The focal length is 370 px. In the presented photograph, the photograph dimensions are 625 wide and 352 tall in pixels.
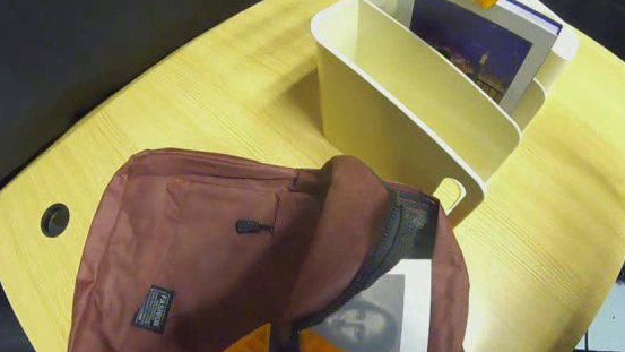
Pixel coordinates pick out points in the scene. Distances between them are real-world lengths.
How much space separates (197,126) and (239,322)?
321 millimetres

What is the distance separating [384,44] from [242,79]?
0.251m

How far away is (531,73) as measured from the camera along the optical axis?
0.298m

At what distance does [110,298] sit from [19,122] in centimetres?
31.6

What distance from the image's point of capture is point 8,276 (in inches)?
14.52

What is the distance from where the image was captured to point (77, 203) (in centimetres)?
43.5

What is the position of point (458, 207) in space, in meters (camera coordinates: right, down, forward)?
(0.155, 0.036, 0.359)

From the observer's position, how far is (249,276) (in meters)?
0.337

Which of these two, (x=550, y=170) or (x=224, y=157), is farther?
(x=550, y=170)

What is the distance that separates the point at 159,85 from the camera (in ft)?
1.786

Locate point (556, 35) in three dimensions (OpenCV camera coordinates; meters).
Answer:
(0.220, -0.141, 0.244)

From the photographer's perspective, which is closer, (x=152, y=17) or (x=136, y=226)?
(x=136, y=226)

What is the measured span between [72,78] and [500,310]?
65.5cm

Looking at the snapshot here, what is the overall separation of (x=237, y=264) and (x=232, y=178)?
3.83 inches

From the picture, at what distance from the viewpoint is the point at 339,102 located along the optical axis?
39.0 cm

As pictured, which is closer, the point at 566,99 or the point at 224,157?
the point at 224,157

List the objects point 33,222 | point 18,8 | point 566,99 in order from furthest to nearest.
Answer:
point 566,99 > point 33,222 > point 18,8

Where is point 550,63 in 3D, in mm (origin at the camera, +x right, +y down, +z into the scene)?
(327, -172, 391)

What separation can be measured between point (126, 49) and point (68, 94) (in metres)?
0.114

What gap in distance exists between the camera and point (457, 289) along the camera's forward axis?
1.145ft

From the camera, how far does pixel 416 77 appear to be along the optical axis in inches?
15.53

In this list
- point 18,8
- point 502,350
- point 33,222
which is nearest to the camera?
point 18,8

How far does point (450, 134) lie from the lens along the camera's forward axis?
1.386 ft
